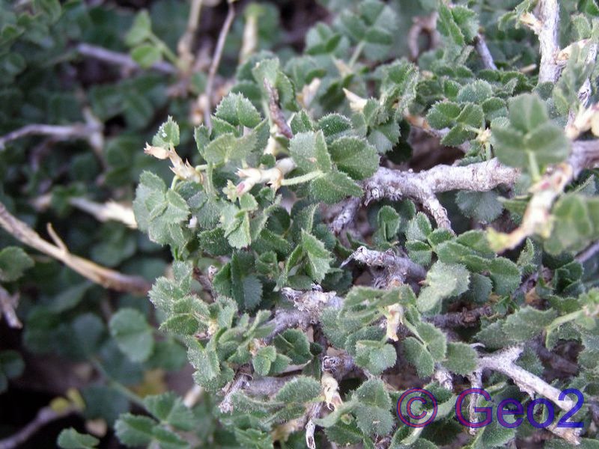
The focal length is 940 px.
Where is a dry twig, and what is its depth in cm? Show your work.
Position in the image: (120, 59)
Edges: (77, 49), (176, 72)
Size in the image = √((176 − 77)² + (72 − 49)²) = 102 px
True size ≈ 2.9 cm
Depth = focal length × true size ÷ size in the image = 940 × 2.9 ÷ 102 = 26.7 cm
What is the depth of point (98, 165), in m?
0.26
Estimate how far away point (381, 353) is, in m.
0.17
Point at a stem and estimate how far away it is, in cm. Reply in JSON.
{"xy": [302, 178], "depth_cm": 17.5}
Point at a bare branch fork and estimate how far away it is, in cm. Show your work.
Position in the image: (437, 184)
Edges: (365, 191), (518, 175)
Size in the image = √((518 − 365)² + (191 − 175)²) = 154 px
True size ≈ 3.0 cm
Depth = focal length × true size ÷ size in the image = 940 × 3.0 ÷ 154 = 18.3 cm
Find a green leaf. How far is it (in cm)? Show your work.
Position in the image: (528, 135)
Edges: (508, 102), (550, 163)
Size in the image = √((550 − 508)² + (163 − 102)²) = 74 px
True size ≈ 1.2 cm
Depth = focal length × true size ÷ size in the image = 940 × 1.2 ÷ 74 = 15.2 cm
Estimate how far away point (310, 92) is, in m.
0.21
